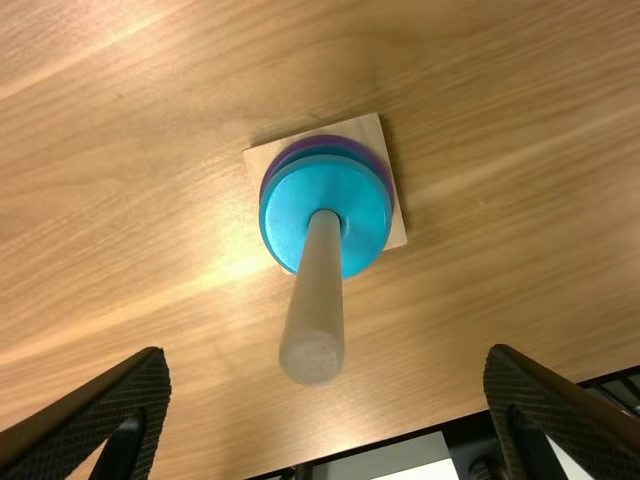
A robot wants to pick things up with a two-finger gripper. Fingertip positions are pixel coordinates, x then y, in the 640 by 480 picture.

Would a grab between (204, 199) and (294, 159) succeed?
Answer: No

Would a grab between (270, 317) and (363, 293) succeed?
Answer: Yes

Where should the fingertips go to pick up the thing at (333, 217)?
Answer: [[255, 263], [378, 275]]

